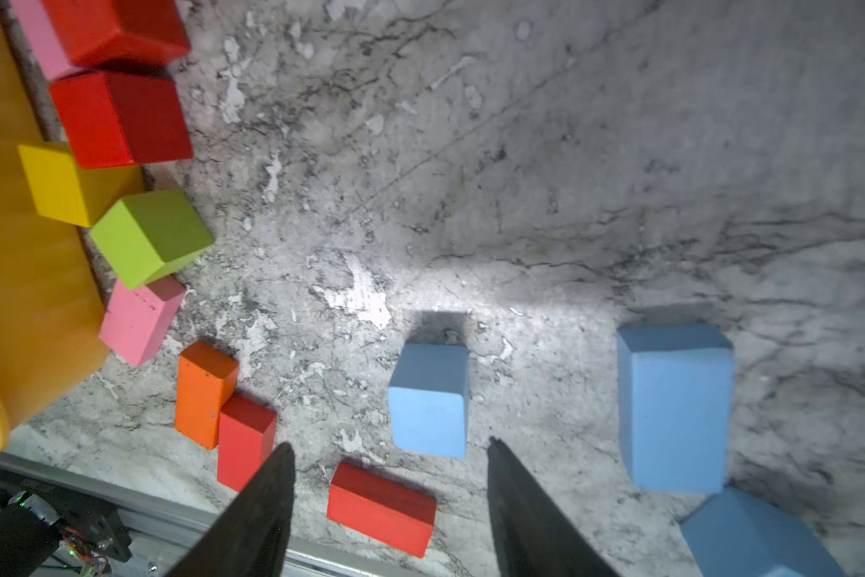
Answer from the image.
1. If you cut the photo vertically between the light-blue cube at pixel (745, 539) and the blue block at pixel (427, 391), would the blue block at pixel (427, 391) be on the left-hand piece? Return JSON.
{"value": "yes"}
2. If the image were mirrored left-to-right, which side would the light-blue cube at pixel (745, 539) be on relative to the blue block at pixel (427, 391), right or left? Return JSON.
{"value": "left"}
